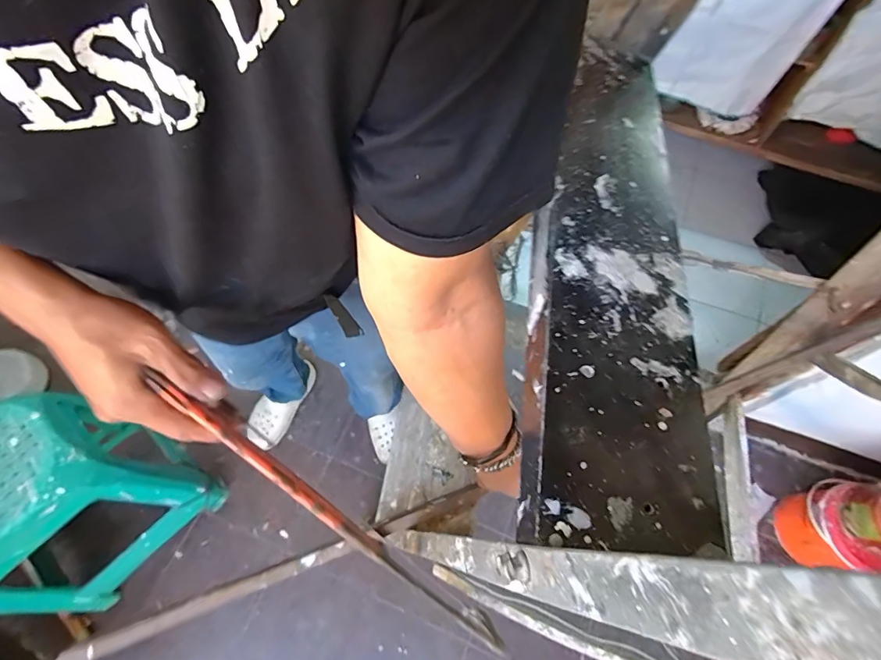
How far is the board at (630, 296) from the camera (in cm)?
25.0
